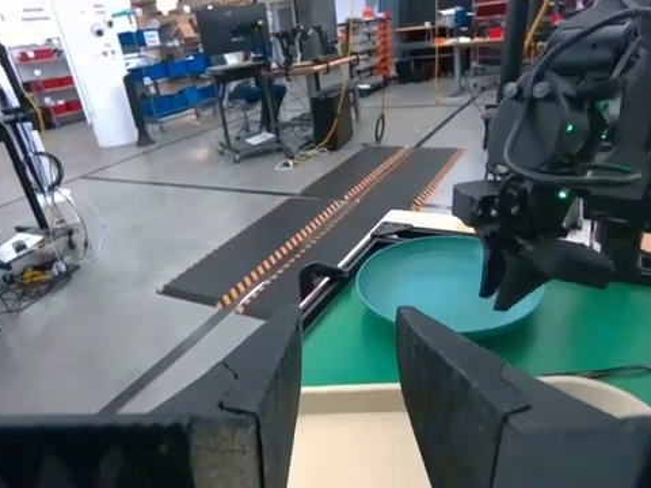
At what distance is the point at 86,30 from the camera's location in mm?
4769

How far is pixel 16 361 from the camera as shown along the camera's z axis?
1934 mm

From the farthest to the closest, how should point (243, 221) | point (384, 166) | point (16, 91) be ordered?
1. point (384, 166)
2. point (243, 221)
3. point (16, 91)

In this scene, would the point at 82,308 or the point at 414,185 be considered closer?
the point at 82,308

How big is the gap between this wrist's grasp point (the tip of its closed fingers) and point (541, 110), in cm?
32.2

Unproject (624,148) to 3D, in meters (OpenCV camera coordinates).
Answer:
(0.344, -0.110, 0.515)

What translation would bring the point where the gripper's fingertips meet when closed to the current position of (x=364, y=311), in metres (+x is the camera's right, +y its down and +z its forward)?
(0.049, 0.076, 0.523)

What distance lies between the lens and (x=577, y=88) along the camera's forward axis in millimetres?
377

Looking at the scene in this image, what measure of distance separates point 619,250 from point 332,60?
4.234 metres

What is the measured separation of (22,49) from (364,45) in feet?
13.132

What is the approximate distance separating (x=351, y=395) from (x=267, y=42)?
417.8 centimetres

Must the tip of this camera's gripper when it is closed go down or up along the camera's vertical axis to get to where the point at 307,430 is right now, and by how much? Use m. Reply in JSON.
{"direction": "down", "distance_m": 0.173}

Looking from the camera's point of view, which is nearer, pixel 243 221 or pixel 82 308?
pixel 82 308

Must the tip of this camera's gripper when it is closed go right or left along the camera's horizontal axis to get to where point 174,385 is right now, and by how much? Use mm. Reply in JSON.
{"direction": "left", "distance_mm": 599}

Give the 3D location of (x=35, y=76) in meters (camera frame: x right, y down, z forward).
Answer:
(-3.558, -2.059, 5.225)

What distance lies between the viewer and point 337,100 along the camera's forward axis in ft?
13.574

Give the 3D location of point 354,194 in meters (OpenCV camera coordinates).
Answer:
(0.208, -0.357, 3.195)

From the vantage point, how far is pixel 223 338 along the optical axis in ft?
6.272

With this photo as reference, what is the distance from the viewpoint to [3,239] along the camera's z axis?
2.881 metres

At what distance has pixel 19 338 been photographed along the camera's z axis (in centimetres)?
209.8

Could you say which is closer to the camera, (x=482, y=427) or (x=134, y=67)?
(x=482, y=427)

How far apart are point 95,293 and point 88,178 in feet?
8.401

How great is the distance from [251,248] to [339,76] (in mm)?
2815

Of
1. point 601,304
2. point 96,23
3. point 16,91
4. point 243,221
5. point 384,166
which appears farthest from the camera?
point 96,23

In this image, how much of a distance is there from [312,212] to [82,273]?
59.71 inches

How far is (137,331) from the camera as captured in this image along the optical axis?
80.16 inches

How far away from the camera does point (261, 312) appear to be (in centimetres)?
204.8
